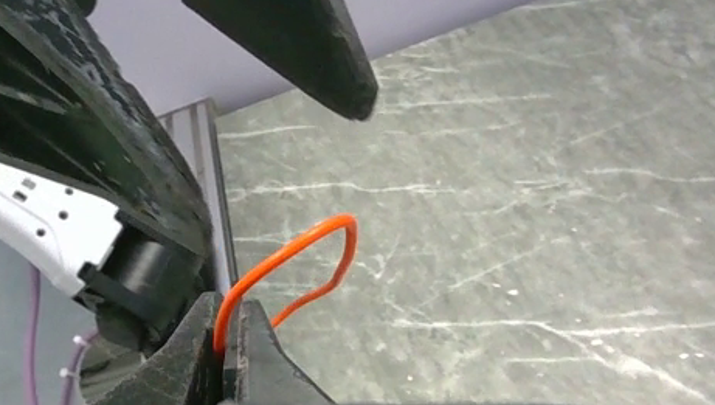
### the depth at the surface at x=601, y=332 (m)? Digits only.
0.496

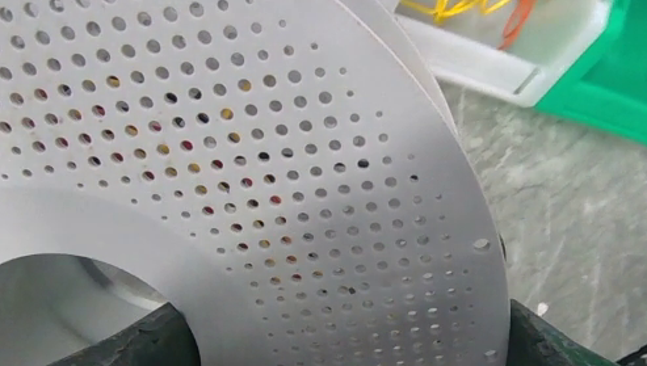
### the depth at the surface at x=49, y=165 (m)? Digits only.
0.117

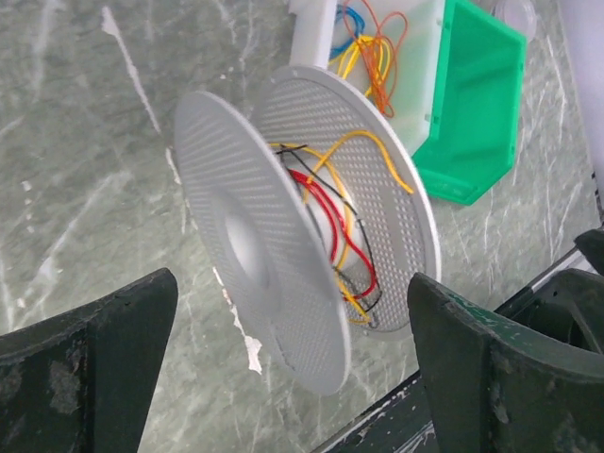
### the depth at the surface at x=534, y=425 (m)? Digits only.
0.065

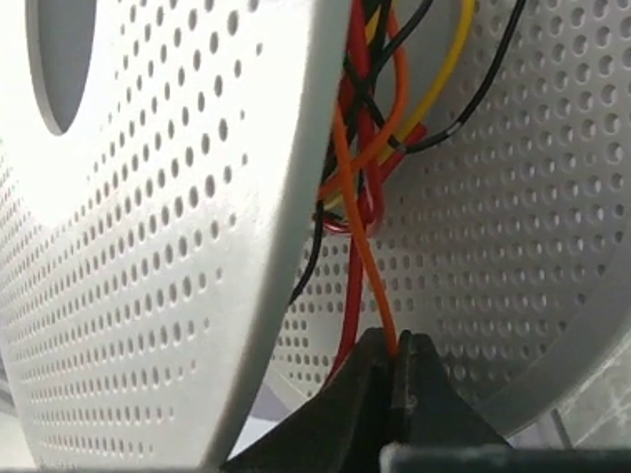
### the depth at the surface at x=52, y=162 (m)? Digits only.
0.158

